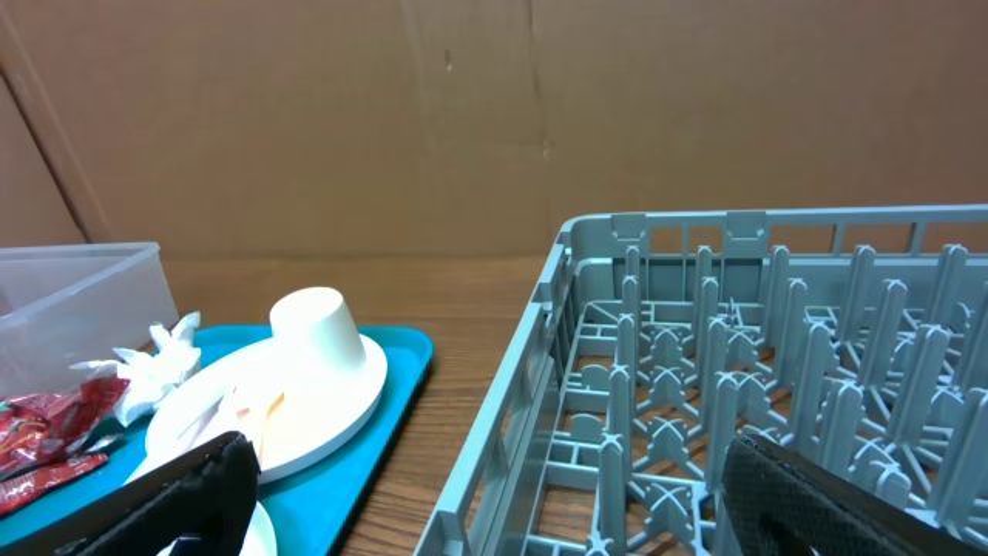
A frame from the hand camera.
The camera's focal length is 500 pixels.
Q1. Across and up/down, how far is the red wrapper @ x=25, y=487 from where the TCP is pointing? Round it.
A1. left 33 cm; down 21 cm

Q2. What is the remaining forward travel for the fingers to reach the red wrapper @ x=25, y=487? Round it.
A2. 19 cm

